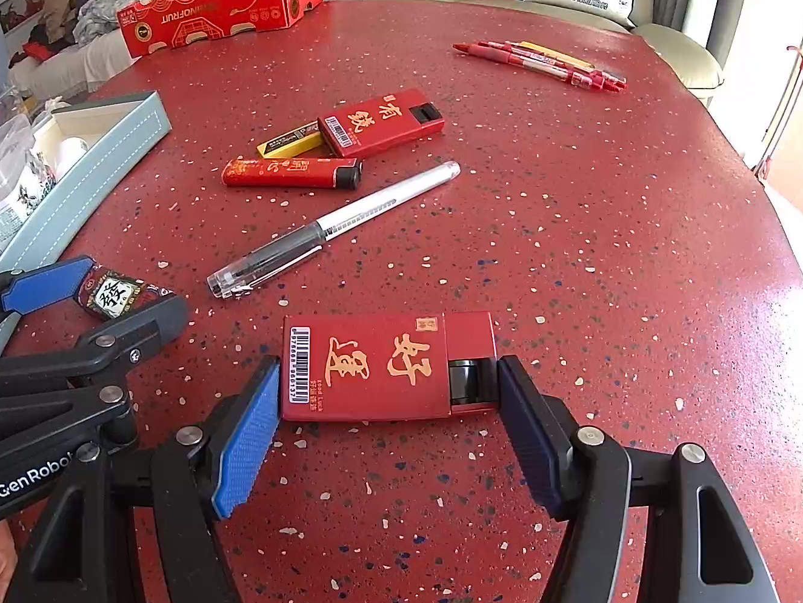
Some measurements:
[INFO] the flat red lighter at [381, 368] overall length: 66 millimetres
